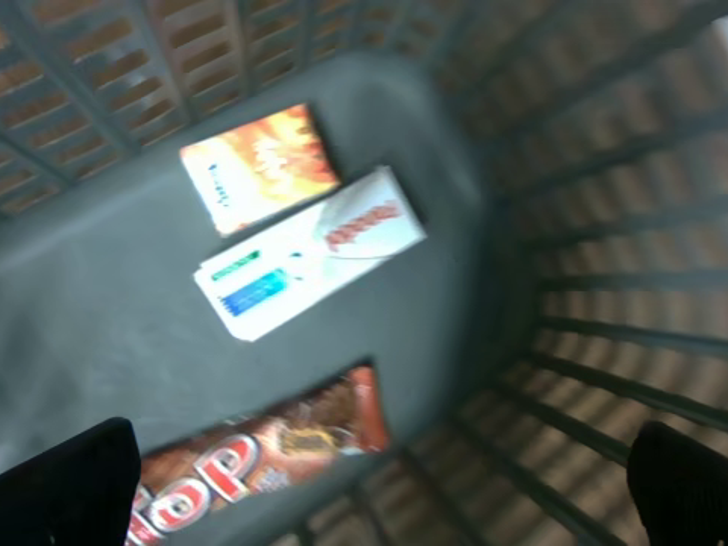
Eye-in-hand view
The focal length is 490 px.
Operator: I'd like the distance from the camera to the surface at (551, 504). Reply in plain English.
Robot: 20.6 centimeters.
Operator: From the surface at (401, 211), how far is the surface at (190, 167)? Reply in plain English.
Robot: Estimated: 12.2 centimeters.
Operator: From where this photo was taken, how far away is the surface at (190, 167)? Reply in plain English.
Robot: I'd say 27.0 centimeters.
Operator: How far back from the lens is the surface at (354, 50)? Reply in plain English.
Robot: Maybe 29.7 centimeters.
